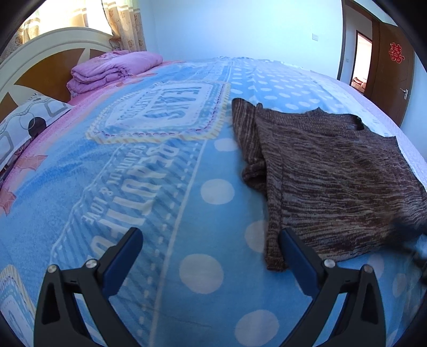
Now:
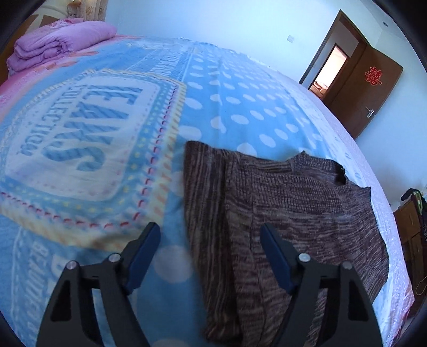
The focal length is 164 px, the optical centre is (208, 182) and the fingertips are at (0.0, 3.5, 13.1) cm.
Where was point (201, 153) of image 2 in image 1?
[240, 102]
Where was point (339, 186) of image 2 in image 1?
[358, 130]
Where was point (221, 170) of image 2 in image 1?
[253, 109]
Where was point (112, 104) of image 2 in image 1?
[183, 95]
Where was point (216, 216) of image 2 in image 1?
[251, 124]
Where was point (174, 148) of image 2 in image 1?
[226, 108]
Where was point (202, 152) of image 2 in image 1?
[240, 101]
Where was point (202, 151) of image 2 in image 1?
[240, 101]
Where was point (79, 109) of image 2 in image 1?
[161, 99]
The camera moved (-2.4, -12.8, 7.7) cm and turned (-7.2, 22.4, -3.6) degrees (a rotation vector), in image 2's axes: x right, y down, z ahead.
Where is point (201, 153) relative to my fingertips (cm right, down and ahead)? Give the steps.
In image 1: (240, 102)
Lens distortion: too large to triangulate
Estimated depth ≈ 14.2 cm
Right of the camera = (x - centre x) × depth / focal length = (201 - 208) × 14.2 / 164 = -0.6 cm
Down from the camera = (y - centre y) × depth / focal length = (153 - 182) × 14.2 / 164 = -2.5 cm
Offset = (right, down, depth) - fingertips = (-0.6, -2.5, 14.2) - (0.0, 3.5, 13.1) = (-0.6, -6.0, 1.1) cm
Between the fingers? no
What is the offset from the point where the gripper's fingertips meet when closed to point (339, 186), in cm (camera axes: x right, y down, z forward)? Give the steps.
In image 1: (358, 130)
Lens distortion: too large to triangulate
Estimated depth ≈ 22.7 cm
Right of the camera ≈ 24.0 cm
Down from the camera ≈ 0.8 cm
Offset = (right, down, depth) - fingertips = (24.0, 0.8, 22.7) - (0.0, 3.5, 13.1) = (24.0, -2.7, 9.6) cm
Between the fingers? no
